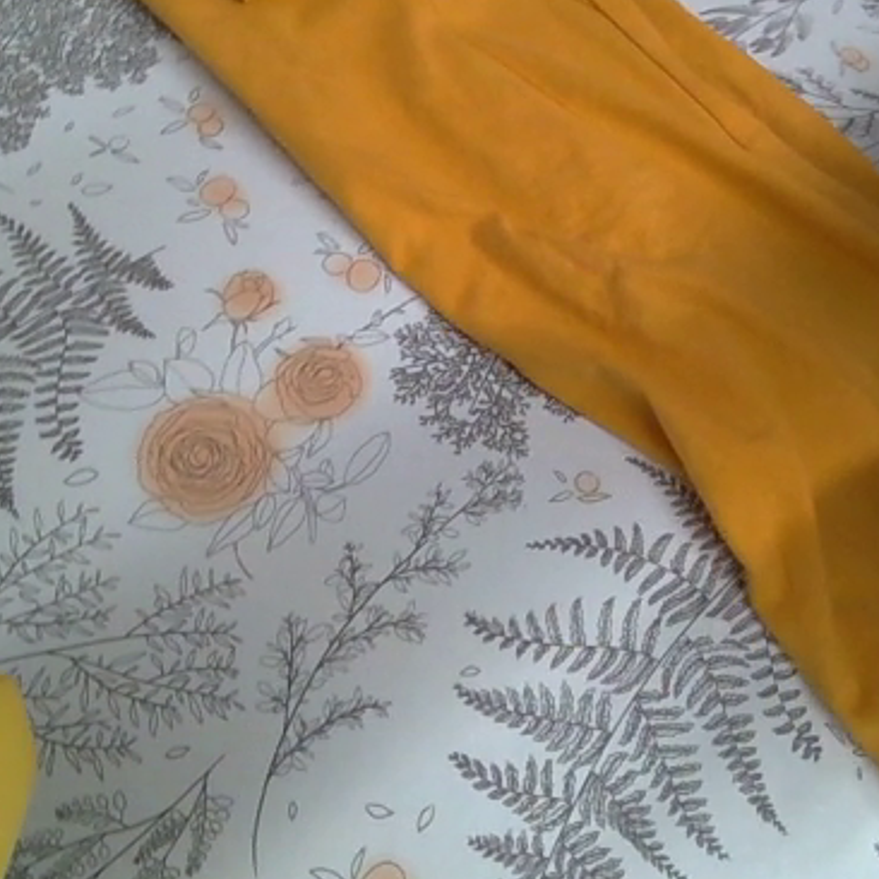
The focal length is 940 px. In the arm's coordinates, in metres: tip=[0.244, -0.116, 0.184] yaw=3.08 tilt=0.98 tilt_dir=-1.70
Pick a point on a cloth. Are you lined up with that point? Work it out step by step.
Cloth: pixel (604, 193)
Spot straight below the gripper: (430, 832)
Error right in the image ≈ 0.058 m
Error up in the image ≈ 0.204 m
Image right, in the arm's axes = (cos(yaw), sin(yaw)) = (cos(3.08), sin(3.08)) = (-0.998, 0.062)
Image up, in the arm's axes = (-sin(yaw), cos(yaw)) = (-0.062, -0.998)
Move = error right × image right + error up × image up = 0.058 × (-0.998, 0.062) + 0.204 × (-0.062, -0.998) = (-0.071, -0.200) m
Goal = tip + move = (0.244, -0.116) + (-0.071, -0.200) = (0.173, -0.316) m
Distance to move = √((-0.071)² + (-0.200)²) = 0.212 m
Lined up (within 0.02 m)? 0.212 ≥ 0.02, so no
